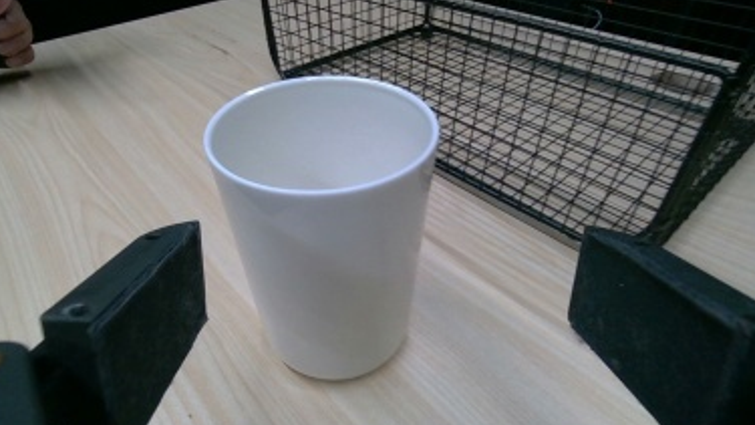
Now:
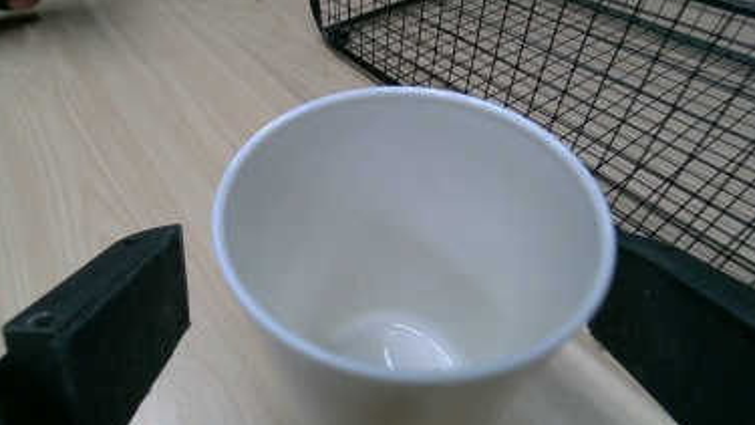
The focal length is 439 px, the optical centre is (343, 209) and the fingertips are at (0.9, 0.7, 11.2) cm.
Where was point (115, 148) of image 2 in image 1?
[107, 168]
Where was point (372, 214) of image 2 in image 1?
[315, 171]
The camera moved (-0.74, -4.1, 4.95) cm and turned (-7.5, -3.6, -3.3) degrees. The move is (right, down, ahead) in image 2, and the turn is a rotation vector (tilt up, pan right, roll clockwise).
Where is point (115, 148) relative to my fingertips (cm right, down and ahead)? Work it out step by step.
Same point in image 1: (107, 168)
Lens distortion: small
With the camera's turn undone = (107, 168) rotated by (7.5, 3.6, 3.3) degrees = (141, 98)
Parallax in y = 98 − 148 = -50 px
Pixels from centre = 98 − 209 = -111 px
Depth = (focal length × move down − pixels from centre × move ahead) / parallax = (439 × (-4.1) − (-111) × 4.95) / (-50) = (-1799.9 − (-549.45)) / (-50) = -1250.45 / (-50) = 25.0 cm
Right of the camera = (x − centre x) × depth / focal length = (115 − 343) × 25.0 / 439 = -13.0 cm
Down from the camera = (y − centre y) × depth / focal length = (148 − 209) × 25.0 / 439 = -3.5 cm
From the fingertips = (right, down, depth) − fingertips = (-13.0, -3.5, 25.0) − (0.9, 0.7, 11.2) = (-13.9, -4.2, 13.8) cm
Is that point where the fingertips would close? no
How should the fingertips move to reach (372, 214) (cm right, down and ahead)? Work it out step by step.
Same point in image 1: (315, 171)
Lens distortion: small
With the camera's turn undone = (315, 171) rotated by (7.5, 3.6, 3.3) degrees = (346, 111)
Parallax in y = 111 − 214 = -103 px
Pixels from centre = 111 − 209 = -98 px
Depth = (focal length × move down − pixels from centre × move ahead) / parallax = (439 × (-4.1) − (-98) × 4.95) / (-103) = (-1799.9 − (-485.1)) / (-103) = -1314.8 / (-103) = 12.8 cm
Right of the camera = (x − centre x) × depth / focal length = (372 − 343) × 12.8 / 439 = 0.8 cm
Down from the camera = (y − centre y) × depth / focal length = (214 − 209) × 12.8 / 439 = 0.1 cm
From the fingertips = (right, down, depth) − fingertips = (0.8, 0.1, 12.8) − (0.9, 0.7, 11.2) = (-0.1, -0.6, 1.6) cm
Is that point where the fingertips would close? no
